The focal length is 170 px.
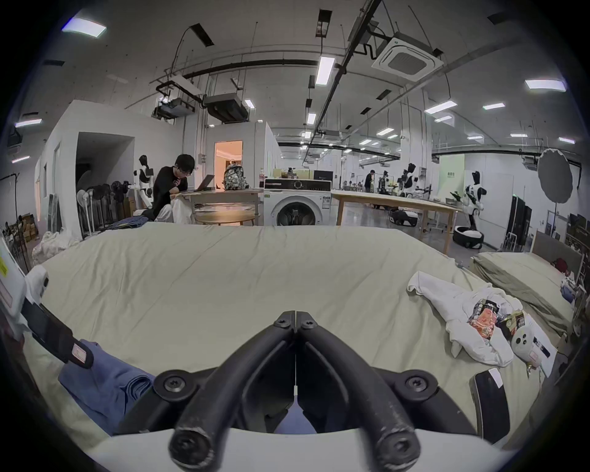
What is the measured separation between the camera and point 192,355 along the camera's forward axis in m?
0.22

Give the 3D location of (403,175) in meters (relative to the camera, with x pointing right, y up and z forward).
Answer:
(2.918, 1.619, 3.919)

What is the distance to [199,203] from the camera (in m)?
1.65

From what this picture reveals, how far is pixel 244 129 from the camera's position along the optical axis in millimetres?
5654

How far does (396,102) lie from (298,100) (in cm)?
440.8

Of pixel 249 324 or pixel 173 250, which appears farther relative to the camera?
pixel 173 250

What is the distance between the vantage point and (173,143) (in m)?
4.68

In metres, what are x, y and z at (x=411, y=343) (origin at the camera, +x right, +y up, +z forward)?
(0.222, -0.204, 0.242)

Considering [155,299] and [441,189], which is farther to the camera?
[441,189]

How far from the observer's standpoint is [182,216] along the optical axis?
5.007 ft

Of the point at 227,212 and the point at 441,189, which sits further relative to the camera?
the point at 441,189

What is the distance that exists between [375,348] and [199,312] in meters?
0.36

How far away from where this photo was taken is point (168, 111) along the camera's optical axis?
3.77 meters

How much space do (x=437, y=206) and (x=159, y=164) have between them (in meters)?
6.87

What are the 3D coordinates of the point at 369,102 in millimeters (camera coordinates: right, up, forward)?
(3607, 6488, 6364)

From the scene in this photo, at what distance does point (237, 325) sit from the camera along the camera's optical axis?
0.30 metres

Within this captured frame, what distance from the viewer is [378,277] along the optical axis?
1.562ft

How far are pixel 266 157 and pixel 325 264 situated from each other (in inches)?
268.72

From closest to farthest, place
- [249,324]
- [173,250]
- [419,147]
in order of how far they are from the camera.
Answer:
[249,324], [173,250], [419,147]

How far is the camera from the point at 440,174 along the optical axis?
3.82m

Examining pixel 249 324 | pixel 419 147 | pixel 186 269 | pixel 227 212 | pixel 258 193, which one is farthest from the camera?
pixel 419 147

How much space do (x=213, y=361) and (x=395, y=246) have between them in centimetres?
79.2

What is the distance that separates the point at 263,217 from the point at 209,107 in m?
5.29
